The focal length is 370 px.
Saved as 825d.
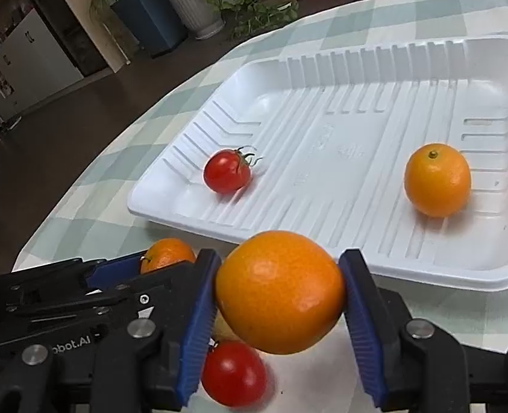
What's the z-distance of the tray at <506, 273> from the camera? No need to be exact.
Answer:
118 millimetres
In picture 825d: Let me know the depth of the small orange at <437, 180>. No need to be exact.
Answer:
164 millimetres
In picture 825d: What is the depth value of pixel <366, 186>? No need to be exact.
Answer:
229 millimetres
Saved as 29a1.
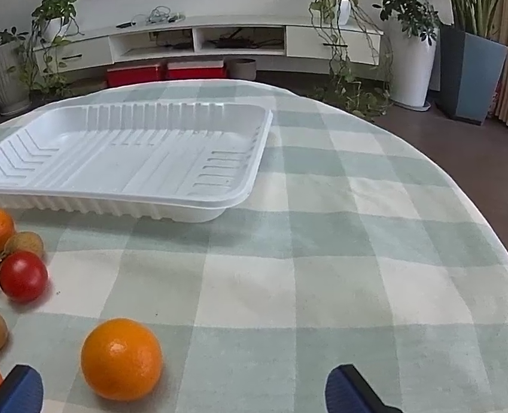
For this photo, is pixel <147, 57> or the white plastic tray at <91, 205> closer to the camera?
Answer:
the white plastic tray at <91, 205>
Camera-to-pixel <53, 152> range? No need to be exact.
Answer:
379 millimetres
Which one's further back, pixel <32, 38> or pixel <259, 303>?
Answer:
pixel <32, 38>
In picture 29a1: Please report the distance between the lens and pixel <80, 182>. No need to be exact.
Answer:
313 millimetres
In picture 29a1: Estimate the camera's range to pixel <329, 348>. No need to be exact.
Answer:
175 millimetres
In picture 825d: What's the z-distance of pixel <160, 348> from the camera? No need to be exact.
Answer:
79 millimetres
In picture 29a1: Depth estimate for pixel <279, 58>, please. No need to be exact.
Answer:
2189 millimetres
